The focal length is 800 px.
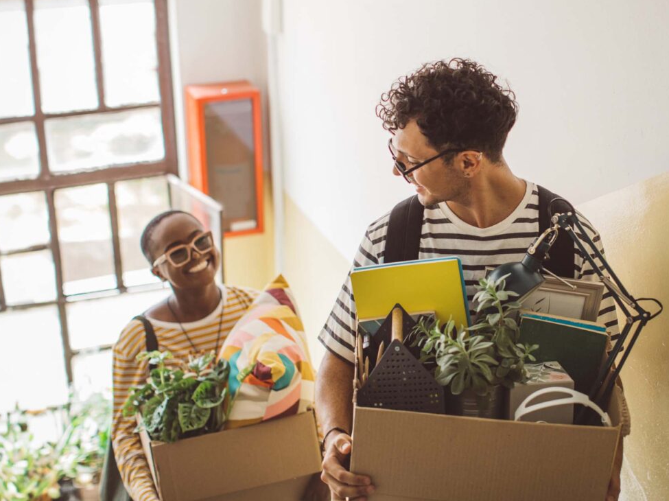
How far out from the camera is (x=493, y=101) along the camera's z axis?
1336 millimetres

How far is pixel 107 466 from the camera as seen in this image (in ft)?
7.20

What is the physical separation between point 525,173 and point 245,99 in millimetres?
2307

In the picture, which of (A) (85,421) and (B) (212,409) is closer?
(B) (212,409)

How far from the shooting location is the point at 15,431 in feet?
13.3

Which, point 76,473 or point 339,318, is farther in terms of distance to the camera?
point 76,473

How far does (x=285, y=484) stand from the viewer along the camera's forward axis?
188 centimetres

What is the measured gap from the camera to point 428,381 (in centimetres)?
111

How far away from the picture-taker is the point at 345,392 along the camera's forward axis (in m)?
1.48

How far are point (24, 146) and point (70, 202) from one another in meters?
0.36

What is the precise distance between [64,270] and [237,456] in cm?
275

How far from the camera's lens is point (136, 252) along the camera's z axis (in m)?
4.35

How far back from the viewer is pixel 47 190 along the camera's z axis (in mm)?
4132

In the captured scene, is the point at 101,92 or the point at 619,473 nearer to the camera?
the point at 619,473

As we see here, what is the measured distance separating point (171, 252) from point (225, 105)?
185cm

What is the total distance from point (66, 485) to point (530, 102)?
10.2 ft

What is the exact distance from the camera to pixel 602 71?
159 centimetres

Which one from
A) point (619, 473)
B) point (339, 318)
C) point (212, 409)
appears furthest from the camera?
point (212, 409)

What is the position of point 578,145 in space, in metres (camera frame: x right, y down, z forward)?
(0.52, -0.22, 1.71)

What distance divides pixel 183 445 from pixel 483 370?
2.91 ft

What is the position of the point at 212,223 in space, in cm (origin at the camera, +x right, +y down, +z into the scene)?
(-58, -13, 379)

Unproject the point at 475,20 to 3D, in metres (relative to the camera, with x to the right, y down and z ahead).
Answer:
(0.36, -0.59, 2.06)

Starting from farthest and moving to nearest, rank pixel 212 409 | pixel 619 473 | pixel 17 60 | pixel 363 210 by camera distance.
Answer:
pixel 17 60
pixel 363 210
pixel 212 409
pixel 619 473
